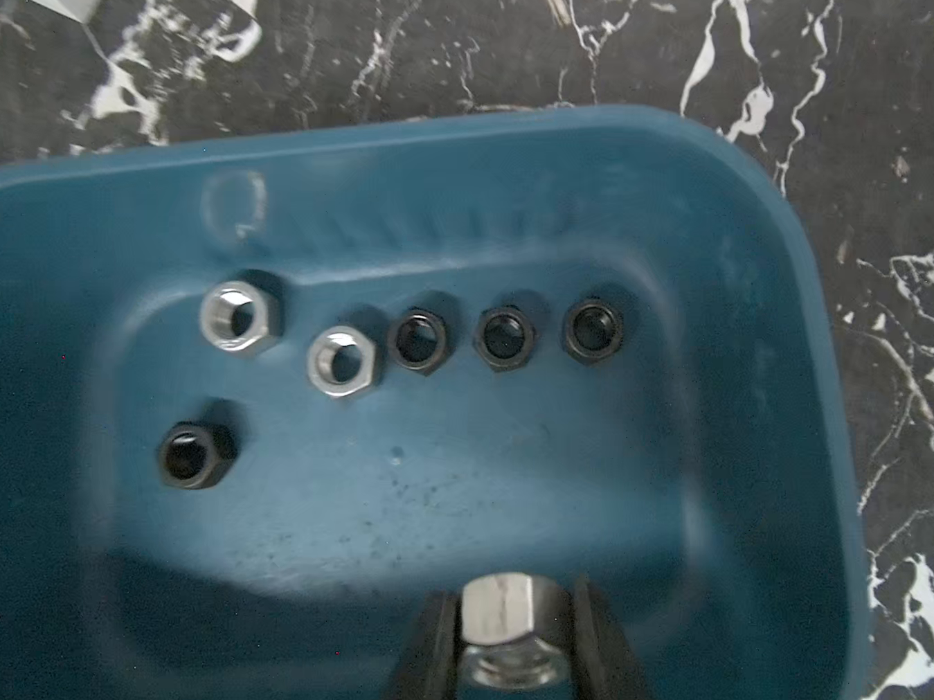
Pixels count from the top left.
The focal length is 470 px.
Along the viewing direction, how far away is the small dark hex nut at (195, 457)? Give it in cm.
It's roughly 16.7 cm from the lens.
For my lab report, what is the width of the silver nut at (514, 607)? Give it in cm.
The silver nut at (514, 607): about 1.9 cm.
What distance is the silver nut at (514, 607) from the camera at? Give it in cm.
7.9 cm.
